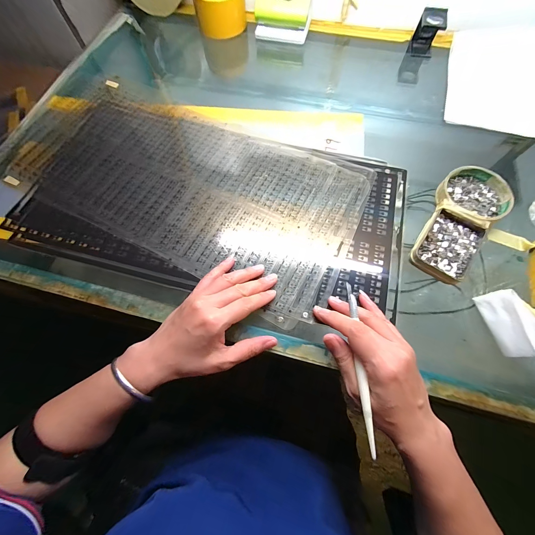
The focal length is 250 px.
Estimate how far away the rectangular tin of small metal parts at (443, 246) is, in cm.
30.7
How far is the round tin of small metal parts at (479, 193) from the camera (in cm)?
32.5
